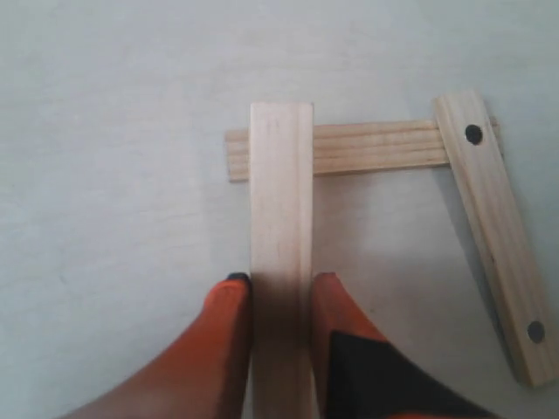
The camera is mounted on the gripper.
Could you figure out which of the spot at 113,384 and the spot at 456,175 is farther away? the spot at 456,175
